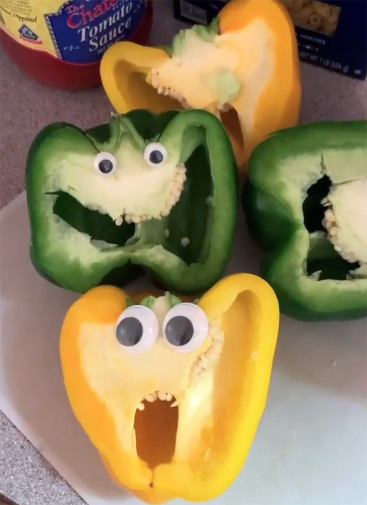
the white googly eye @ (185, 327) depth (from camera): 17.0 in.
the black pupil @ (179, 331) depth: 17.0 in.
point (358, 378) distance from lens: 19.1 in.
